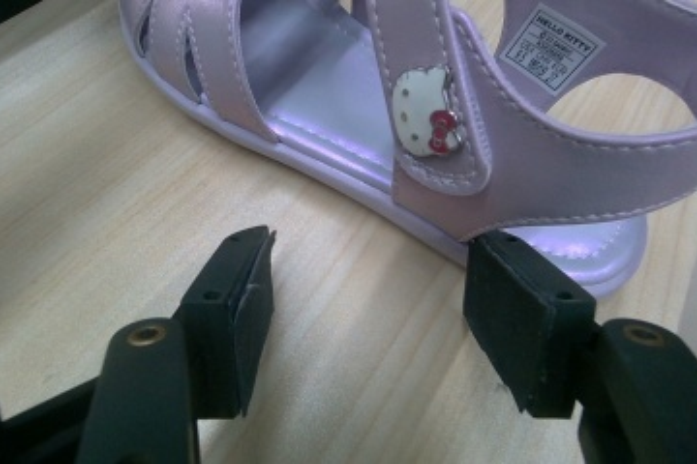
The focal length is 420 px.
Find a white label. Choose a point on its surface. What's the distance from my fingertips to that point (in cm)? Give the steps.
Where the fingertips would meet: pixel (365, 260), depth ~ 11.4 cm
White label: pixel (552, 49), depth ~ 11.2 cm
Forward = object depth - fingertip depth = 11.2 - 11.4 = -0.2 cm
Right of the fingertips ~ 5.0 cm
Down from the fingertips ~ -5.7 cm
Straight-line distance = sqrt(forward**2 + right**2 + down**2) = sqrt((-0.2)**2 + 5.0**2 + (-5.7)**2) = 7.6 cm
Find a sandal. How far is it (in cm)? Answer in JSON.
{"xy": [450, 153], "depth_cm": 8.4}
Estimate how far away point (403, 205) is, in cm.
11.2
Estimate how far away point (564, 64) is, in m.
0.112
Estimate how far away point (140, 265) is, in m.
0.113
